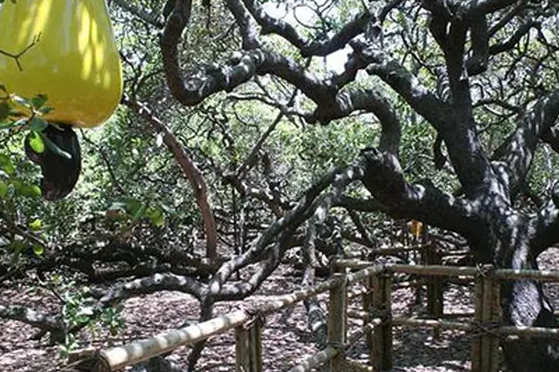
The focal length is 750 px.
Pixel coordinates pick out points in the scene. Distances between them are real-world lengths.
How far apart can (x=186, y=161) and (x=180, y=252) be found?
3464mm

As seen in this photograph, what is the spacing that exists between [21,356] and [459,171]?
4.49m

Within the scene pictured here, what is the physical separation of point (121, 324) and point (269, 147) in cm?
963

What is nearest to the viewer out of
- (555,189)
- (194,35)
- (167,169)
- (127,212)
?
(127,212)

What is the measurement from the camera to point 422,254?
8503 mm

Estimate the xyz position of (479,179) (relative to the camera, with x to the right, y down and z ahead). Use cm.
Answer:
(167, -5, 620)

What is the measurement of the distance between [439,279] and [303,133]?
4.15 m

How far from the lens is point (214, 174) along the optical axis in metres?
12.3

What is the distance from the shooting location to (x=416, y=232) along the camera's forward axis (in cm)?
1016

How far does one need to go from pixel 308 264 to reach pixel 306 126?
653 centimetres

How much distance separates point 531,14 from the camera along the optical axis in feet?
26.2

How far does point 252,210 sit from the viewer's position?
1312cm

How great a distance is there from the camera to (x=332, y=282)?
12.6ft

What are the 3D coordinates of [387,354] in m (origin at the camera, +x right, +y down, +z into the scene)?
(0.69, 1.07, 4.77)

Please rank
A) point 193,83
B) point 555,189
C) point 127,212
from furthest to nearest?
1. point 555,189
2. point 193,83
3. point 127,212

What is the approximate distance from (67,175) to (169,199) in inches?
362

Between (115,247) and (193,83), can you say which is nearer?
(193,83)

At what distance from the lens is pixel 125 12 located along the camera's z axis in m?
9.15

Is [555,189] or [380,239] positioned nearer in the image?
[555,189]

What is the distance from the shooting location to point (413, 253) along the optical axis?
9793 mm

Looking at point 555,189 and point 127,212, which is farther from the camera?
point 555,189

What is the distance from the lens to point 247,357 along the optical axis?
3.01 meters

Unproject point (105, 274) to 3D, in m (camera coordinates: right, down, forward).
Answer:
(-2.47, 1.26, 10.84)
